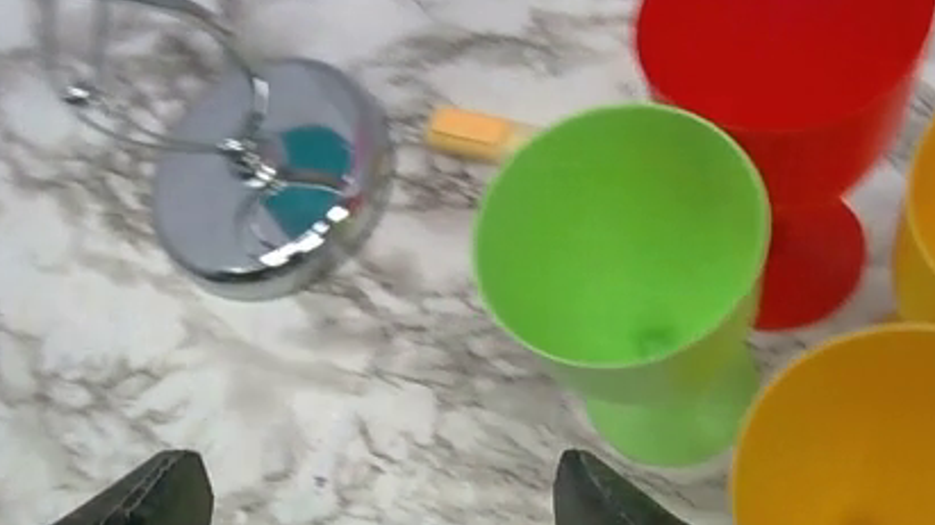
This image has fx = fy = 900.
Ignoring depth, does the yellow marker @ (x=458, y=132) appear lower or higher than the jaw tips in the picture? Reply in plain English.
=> The yellow marker @ (x=458, y=132) is higher in the picture.
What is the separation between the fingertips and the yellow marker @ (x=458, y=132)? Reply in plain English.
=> My estimate: 34.4 cm.
